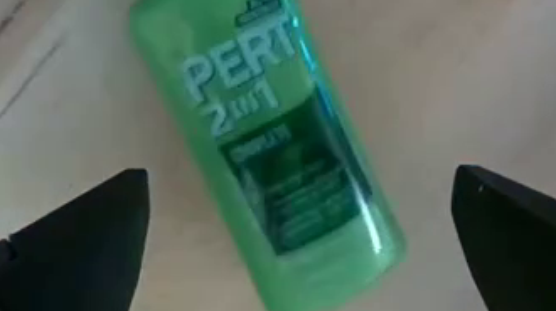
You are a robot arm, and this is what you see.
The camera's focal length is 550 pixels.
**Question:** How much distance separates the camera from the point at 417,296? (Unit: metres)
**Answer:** Its depth is about 0.159 m.

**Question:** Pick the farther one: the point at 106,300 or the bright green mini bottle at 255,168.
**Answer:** the bright green mini bottle at 255,168

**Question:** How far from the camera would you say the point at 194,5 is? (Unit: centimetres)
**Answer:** Looks like 10.8 cm.

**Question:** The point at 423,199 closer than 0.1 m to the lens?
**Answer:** no

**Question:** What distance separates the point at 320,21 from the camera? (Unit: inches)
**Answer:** About 5.4 in from the camera.

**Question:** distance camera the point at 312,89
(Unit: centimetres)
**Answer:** About 11.6 cm.

